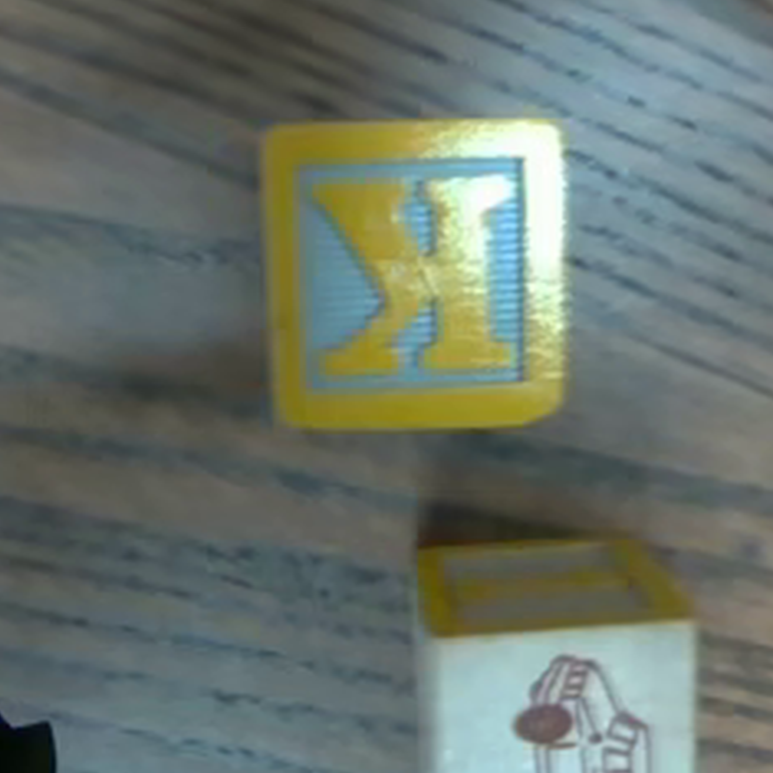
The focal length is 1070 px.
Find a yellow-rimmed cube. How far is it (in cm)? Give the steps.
Location: (412, 208)
Endpoints: (412, 122), (422, 427)
Span in the image = √((422 - 412)² + (427 - 122)²) = 305 px
Physical span ≈ 3.0 cm
Distance from the camera = focal length · physical span / span in the image = 1070 · 3.0 / 305 = 10.5 cm
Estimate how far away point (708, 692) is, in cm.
14.9
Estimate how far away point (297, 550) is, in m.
0.141
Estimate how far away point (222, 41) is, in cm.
12.9
